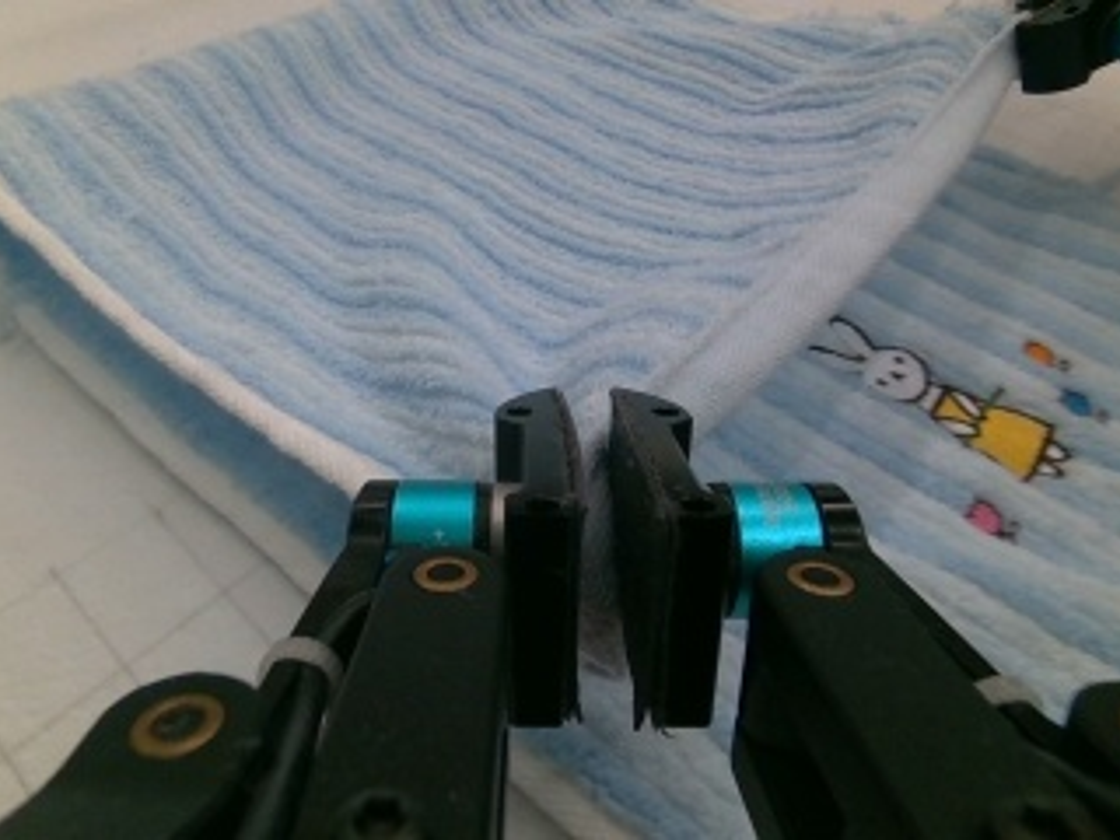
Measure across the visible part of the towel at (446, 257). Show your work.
Real size ≈ 25.6 cm
Endpoints: (73, 368), (999, 94)
Apparent size = √((999 - 73)² + (368 - 94)²) = 966 px
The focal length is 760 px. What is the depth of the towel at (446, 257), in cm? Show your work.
Distance from the camera = focal length · real size / apparent size = 760 · 25.6 / 966 = 20.1 cm
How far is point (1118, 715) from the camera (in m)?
0.054
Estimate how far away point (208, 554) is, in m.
0.143
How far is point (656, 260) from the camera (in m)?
0.205
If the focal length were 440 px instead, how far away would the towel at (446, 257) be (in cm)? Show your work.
Distance from the camera = focal length · real size / apparent size = 440 · 25.6 / 966 = 11.7 cm
